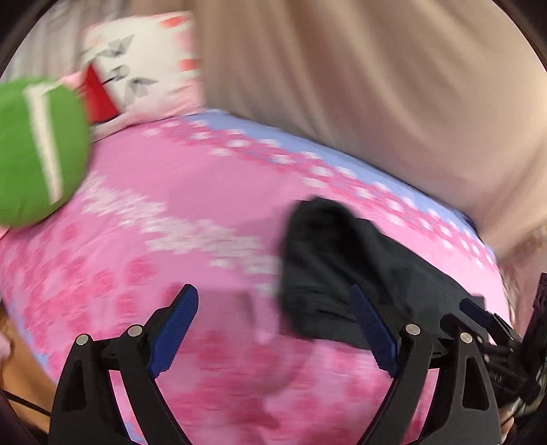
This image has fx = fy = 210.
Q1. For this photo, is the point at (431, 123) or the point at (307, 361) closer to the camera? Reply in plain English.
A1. That would be the point at (307, 361).

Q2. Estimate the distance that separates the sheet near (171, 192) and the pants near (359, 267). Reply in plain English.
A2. 28.4 cm

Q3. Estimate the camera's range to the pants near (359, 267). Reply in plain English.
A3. The camera is 25.4 cm from the pants near (359, 267).

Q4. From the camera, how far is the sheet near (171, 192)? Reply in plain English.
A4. Close to 28.5 cm.

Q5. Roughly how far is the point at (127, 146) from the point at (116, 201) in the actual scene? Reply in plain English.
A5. About 17.5 cm.

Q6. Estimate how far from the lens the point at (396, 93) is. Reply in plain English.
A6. I'd estimate 31.4 cm.

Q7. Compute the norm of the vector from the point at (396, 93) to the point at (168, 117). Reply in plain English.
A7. About 54.7 cm.

